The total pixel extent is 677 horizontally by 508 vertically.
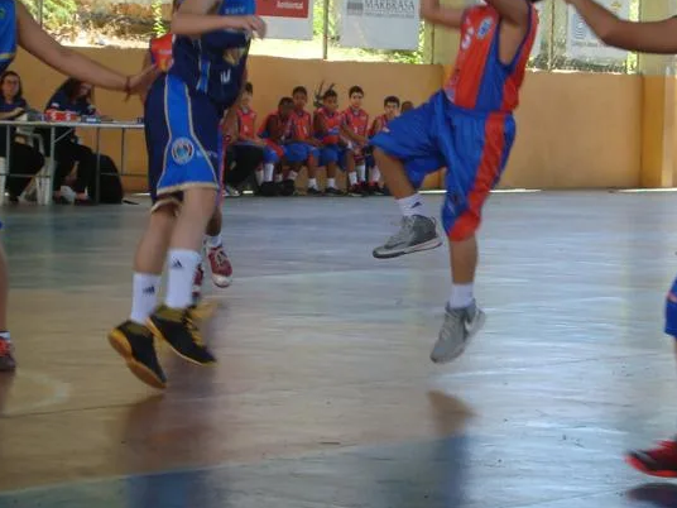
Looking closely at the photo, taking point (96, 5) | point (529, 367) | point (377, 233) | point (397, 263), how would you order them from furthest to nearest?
1. point (96, 5)
2. point (377, 233)
3. point (397, 263)
4. point (529, 367)

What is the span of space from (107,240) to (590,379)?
317 inches

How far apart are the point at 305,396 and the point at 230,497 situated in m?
2.00

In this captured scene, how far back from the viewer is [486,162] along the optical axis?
8.60 metres

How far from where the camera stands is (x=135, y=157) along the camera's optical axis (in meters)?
25.1

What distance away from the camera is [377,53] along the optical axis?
29.0m

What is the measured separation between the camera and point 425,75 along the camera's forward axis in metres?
29.2

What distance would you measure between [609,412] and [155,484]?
2.22 metres

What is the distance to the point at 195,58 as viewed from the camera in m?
7.79

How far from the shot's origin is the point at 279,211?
21.0 meters

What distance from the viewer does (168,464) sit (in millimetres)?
5903

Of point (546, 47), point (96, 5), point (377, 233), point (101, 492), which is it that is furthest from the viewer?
point (546, 47)

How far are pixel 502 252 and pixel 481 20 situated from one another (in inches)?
277

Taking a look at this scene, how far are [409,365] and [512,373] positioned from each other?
46 cm

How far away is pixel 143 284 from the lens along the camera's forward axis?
7.86 metres

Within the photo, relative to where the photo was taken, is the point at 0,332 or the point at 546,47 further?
the point at 546,47

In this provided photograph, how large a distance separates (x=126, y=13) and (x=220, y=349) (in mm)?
17529

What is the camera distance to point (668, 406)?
734cm

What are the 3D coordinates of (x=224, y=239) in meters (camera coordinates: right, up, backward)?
(-0.95, 0.12, -16.03)

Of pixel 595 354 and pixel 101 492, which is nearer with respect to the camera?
pixel 101 492

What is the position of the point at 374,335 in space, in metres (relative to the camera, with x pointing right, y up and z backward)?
(0.18, -0.40, -9.49)

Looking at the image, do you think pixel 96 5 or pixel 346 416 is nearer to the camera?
pixel 346 416

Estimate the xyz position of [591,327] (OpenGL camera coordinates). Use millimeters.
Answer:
(1309, -381, -9983)
